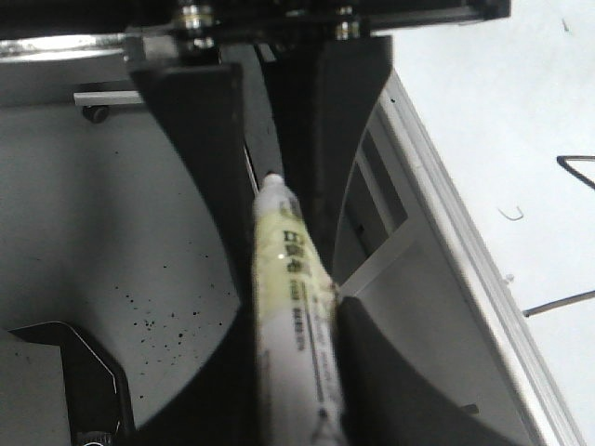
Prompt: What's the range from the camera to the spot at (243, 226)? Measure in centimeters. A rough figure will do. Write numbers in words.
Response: Twelve centimetres

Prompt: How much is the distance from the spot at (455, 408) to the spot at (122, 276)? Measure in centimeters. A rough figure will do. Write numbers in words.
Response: One hundred fifteen centimetres

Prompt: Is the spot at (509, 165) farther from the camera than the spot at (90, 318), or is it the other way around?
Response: The spot at (90, 318)

